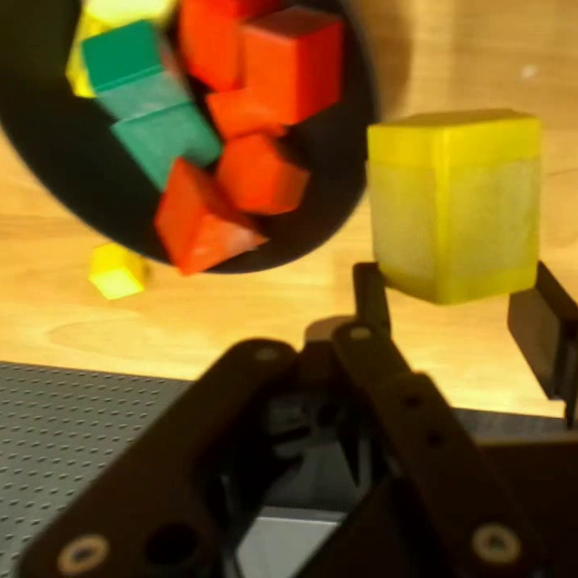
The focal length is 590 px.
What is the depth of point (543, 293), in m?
0.145
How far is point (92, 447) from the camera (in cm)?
94.1
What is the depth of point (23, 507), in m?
0.879
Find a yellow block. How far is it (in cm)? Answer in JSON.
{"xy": [456, 210], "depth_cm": 13.8}
